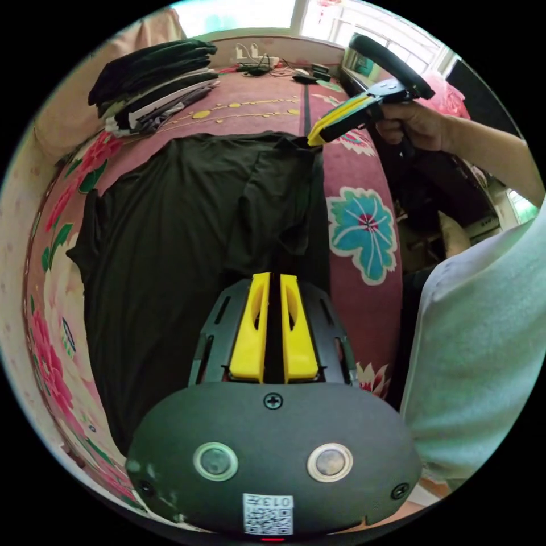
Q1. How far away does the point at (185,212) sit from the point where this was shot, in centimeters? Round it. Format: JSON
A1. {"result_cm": 20}

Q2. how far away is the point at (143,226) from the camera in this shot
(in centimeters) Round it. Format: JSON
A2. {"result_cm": 19}

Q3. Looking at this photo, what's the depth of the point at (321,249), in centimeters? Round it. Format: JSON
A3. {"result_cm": 20}

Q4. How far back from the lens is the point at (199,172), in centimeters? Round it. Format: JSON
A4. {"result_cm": 21}

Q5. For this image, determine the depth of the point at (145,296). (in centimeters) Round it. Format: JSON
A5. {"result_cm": 17}

